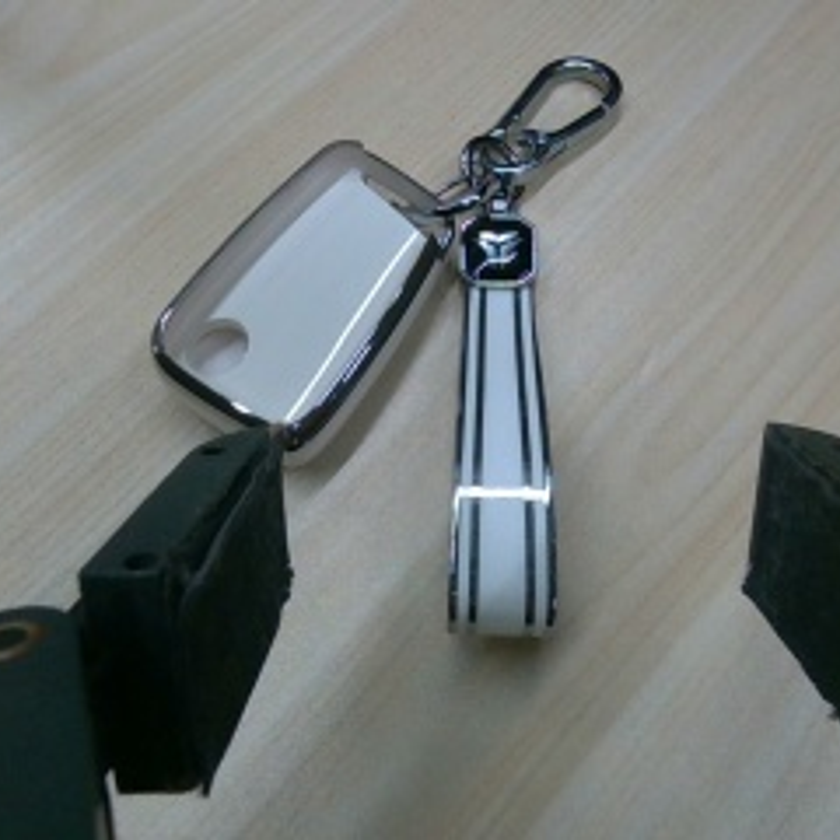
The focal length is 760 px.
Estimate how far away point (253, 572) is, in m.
0.086
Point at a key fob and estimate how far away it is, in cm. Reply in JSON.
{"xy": [278, 330], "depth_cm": 14.8}
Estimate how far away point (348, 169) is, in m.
0.163
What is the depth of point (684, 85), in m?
0.191
